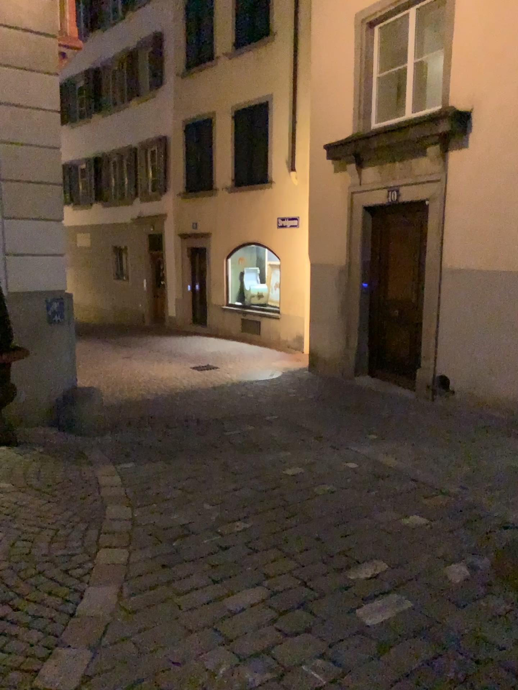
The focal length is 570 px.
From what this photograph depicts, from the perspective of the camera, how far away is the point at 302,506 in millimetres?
3553

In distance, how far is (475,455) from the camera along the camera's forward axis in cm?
453

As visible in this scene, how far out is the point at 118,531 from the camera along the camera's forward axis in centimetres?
317

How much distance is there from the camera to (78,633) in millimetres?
2225

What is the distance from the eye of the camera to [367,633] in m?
2.23

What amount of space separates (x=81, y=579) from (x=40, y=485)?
1310 mm

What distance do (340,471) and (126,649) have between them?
2329 mm

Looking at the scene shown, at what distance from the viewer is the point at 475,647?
7.05 feet

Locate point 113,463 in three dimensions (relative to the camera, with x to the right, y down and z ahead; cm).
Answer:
(-110, 96, 437)

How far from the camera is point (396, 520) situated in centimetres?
333

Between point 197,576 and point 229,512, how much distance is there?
801 mm

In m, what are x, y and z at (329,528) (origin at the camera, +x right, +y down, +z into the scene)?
(0.40, 1.07, 3.22)

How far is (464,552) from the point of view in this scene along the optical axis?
2928 millimetres

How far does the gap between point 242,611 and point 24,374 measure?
10.4 feet

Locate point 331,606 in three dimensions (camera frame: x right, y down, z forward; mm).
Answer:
(312, 1137, 2418)

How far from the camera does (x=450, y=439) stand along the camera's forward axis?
16.2 ft
